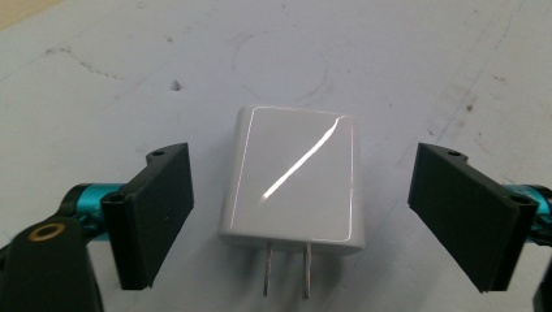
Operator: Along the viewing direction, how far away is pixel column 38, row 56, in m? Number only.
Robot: 0.141
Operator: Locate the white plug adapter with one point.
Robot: column 292, row 178
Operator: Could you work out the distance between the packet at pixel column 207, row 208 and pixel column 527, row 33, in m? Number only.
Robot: Not in this picture.
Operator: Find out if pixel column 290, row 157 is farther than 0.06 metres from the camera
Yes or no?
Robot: Yes.
